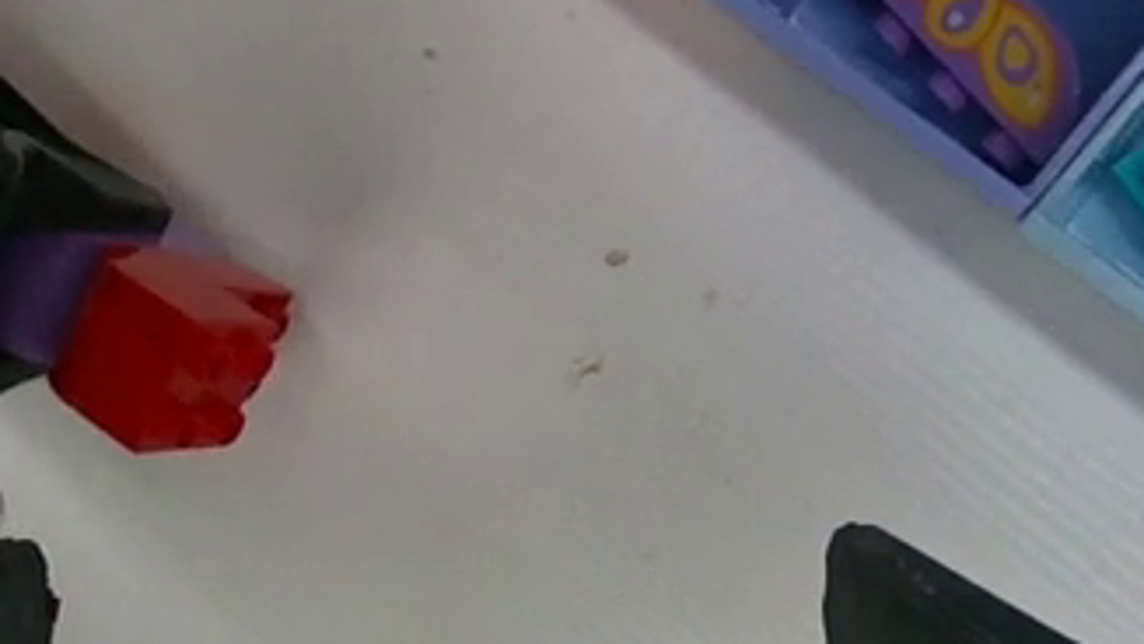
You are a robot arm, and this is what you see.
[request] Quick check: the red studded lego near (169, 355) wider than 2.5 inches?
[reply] No
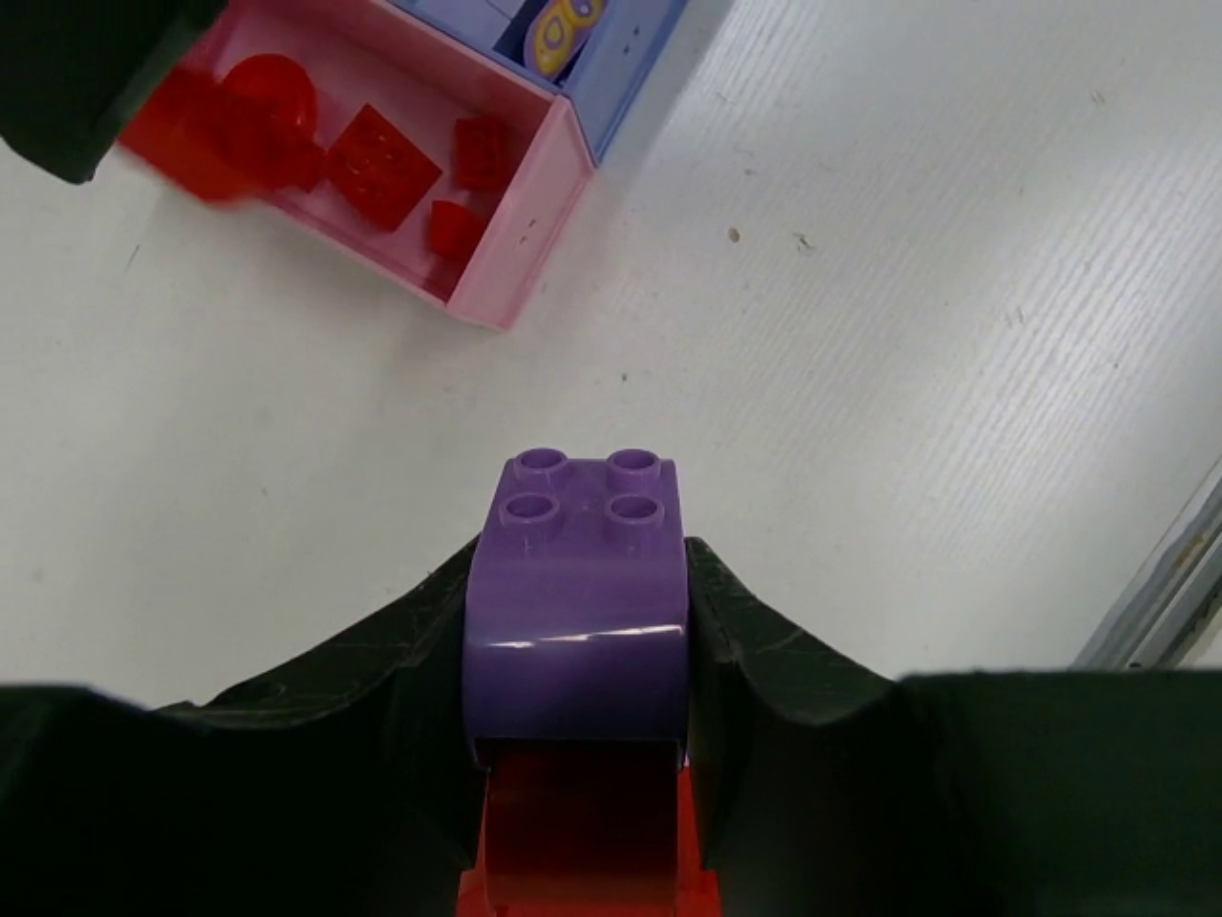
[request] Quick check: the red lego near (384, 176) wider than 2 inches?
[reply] No
